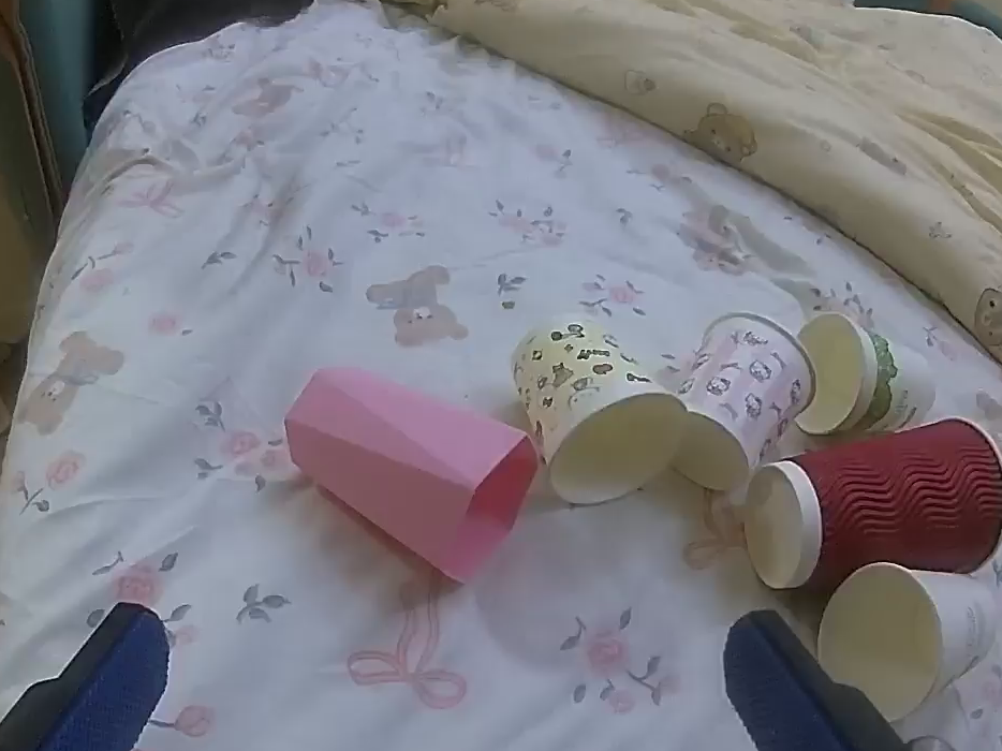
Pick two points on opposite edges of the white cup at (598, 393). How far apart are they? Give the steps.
Actual span ≈ 8.9 cm
Edge pixels: (569, 314), (633, 490)
Apparent span = √((633 − 569)² + (490 − 314)²) = 187 px
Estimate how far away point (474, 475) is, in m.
0.232
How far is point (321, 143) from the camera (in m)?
0.465
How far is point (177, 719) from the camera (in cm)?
20.7
